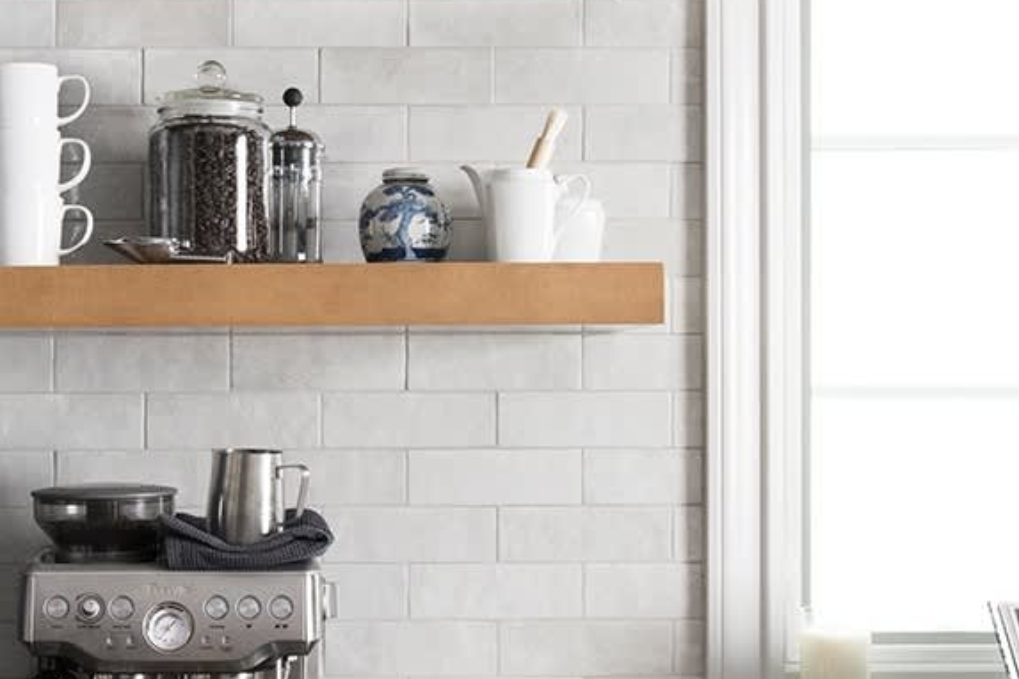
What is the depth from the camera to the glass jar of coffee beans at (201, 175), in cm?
221.3
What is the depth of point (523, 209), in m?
2.22
